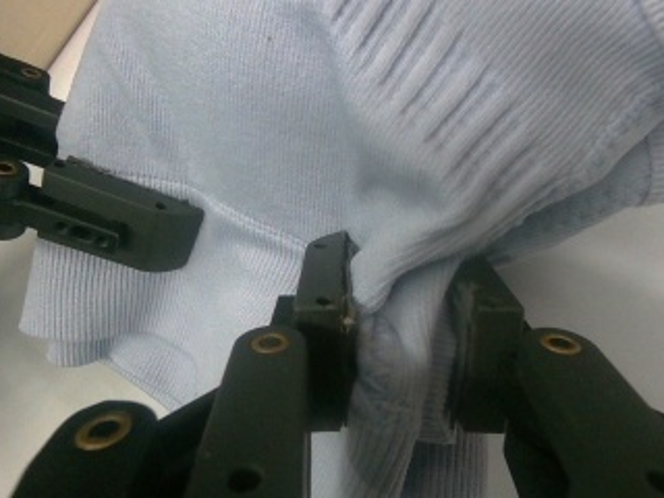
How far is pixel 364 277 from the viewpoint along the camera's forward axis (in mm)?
76

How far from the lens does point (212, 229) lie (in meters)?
0.106

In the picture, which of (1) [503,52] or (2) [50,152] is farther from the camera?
(2) [50,152]

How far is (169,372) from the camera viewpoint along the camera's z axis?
0.412 ft

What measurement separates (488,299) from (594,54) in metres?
0.039

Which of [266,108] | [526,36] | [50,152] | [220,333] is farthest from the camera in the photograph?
[50,152]

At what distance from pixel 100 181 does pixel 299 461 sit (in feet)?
0.265

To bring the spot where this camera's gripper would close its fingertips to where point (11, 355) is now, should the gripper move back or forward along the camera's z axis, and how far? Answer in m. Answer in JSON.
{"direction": "forward", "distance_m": 0.136}

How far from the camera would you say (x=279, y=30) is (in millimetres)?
77

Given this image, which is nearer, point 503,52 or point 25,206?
point 503,52

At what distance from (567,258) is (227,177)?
0.113 metres

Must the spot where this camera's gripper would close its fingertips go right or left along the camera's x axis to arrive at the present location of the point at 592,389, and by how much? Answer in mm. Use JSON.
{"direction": "right", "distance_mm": 22}

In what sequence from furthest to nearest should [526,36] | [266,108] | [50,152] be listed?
[50,152], [266,108], [526,36]

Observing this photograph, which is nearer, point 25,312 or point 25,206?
point 25,206

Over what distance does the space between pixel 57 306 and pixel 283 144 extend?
0.285 feet

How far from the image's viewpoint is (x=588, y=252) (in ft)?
0.473

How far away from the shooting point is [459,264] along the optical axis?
0.266ft

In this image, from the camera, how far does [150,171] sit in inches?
4.02

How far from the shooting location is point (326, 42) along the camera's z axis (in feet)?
0.241

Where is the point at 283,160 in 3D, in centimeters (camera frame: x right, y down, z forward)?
(-1.0, -1.7, 8.9)

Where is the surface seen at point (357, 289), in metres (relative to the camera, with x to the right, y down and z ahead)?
(0.004, 0.007, 0.076)

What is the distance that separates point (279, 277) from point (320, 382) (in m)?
0.030

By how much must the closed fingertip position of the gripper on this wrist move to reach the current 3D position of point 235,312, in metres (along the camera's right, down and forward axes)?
(-0.034, 0.008, -0.008)

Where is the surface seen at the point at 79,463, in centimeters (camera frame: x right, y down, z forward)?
(-2.8, 2.4, 5.1)

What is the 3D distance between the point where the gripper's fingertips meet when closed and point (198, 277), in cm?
4.6

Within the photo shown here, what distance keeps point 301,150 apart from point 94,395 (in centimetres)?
18.6

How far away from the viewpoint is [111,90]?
0.099 metres
